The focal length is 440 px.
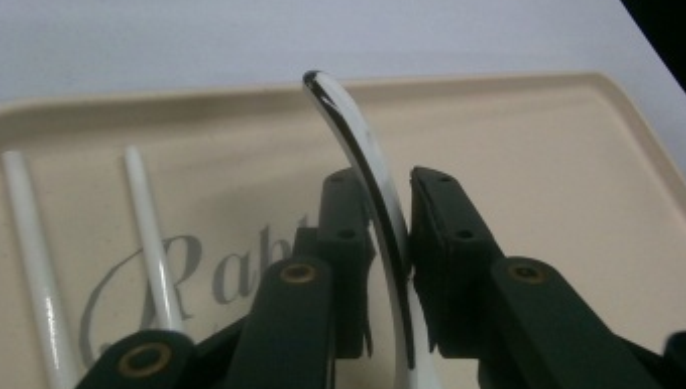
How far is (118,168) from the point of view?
0.110m

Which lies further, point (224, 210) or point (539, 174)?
point (539, 174)

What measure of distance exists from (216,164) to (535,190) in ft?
0.513

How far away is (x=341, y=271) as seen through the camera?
0.076 m

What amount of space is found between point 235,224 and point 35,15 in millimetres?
81

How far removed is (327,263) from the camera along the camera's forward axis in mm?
76

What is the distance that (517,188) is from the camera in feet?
0.670

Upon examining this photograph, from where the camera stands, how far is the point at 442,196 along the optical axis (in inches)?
3.59

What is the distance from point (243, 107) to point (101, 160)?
1.68 inches

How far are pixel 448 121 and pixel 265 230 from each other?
107mm

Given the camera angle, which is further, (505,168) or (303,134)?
(505,168)

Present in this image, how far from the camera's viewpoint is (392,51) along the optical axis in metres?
0.202

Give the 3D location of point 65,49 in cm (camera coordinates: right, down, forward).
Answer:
(-7.7, -4.0, 12.0)

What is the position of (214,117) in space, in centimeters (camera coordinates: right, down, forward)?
(-3.8, -2.3, 12.9)

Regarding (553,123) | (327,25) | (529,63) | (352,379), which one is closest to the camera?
(352,379)

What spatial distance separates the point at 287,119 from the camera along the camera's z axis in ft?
0.477

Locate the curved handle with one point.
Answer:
[362, 138]

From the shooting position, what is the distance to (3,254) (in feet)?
0.298
